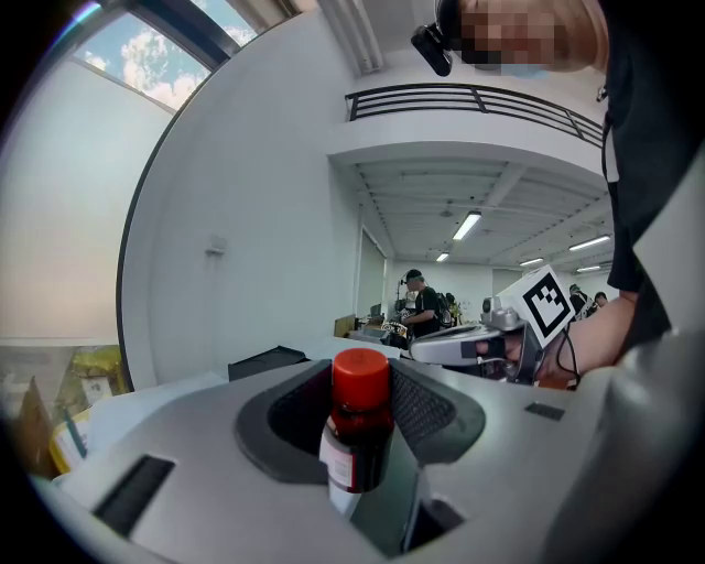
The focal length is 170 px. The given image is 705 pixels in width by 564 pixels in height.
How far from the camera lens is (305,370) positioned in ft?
0.29

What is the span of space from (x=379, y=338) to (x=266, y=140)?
217.5cm

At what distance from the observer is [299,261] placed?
121.3 centimetres

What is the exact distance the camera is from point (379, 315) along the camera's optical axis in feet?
15.78

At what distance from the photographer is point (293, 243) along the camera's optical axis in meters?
1.14

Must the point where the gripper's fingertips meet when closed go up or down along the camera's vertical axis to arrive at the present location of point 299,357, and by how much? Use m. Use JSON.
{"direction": "down", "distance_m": 0.245}

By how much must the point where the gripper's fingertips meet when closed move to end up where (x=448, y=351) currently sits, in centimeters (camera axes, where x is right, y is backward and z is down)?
(9.1, -4.4, 2.2)

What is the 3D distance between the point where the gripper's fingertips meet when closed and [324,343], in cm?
93.6

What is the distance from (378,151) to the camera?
134.4cm

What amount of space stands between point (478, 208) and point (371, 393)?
3.16 m

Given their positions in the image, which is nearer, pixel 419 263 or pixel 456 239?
pixel 456 239

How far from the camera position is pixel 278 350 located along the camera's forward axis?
0.62 metres

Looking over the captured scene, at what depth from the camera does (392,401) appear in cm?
9.6

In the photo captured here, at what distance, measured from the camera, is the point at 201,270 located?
0.56 meters

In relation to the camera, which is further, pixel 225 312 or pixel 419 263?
pixel 419 263

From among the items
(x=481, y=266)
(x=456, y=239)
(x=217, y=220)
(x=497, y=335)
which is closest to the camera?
(x=497, y=335)

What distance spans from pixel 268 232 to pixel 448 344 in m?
1.04

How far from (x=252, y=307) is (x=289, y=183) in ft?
2.83

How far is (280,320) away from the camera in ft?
3.44

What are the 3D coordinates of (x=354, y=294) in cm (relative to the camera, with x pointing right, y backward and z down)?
(-0.8, -241.5, 21.2)

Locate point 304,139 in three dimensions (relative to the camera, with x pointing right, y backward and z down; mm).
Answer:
(-410, -1092, -1155)

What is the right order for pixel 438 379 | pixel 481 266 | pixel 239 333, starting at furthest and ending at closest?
pixel 481 266, pixel 239 333, pixel 438 379

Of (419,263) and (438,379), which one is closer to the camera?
(438,379)

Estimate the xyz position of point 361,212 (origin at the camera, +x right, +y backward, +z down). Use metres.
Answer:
(0.113, -2.516, -1.079)

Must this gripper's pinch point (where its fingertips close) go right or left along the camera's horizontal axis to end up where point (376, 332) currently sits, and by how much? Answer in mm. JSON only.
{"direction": "right", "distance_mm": 290}

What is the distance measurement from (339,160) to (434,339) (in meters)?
1.90

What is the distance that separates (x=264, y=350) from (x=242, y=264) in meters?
0.54
